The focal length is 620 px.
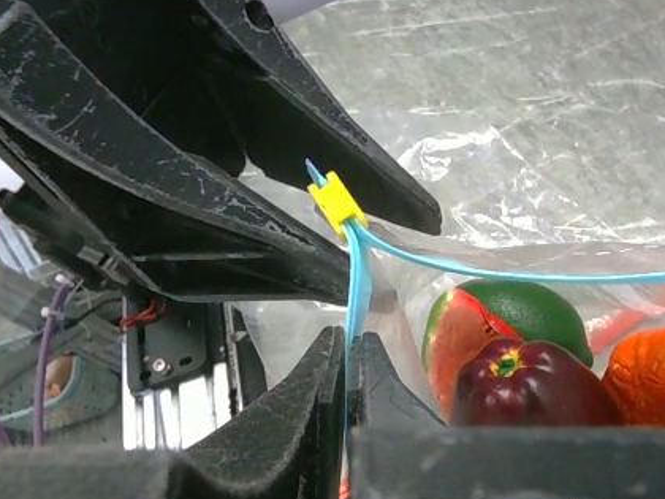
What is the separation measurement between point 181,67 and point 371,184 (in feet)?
0.216

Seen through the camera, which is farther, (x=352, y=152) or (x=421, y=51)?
(x=421, y=51)

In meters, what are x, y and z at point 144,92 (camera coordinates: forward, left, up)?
(0.182, 0.053, 0.045)

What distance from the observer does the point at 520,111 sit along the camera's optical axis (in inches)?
19.27

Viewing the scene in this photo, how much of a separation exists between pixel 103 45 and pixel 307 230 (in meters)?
0.072

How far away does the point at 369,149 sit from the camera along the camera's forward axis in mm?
185

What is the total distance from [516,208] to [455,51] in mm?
176

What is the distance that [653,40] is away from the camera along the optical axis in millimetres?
477

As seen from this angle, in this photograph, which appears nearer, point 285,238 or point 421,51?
point 285,238

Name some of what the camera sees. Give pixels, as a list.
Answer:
- maroon apple (531, 379)

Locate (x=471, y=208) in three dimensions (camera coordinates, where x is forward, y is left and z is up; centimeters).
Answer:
(46.4, -10.4, 3.1)

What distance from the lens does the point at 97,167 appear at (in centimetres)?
15.0

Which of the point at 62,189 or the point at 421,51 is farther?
the point at 421,51

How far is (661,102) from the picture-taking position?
44.9cm

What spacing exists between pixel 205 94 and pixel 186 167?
0.045 metres

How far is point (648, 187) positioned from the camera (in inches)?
16.54

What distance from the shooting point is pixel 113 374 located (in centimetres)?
140.6

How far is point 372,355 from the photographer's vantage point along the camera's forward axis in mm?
119
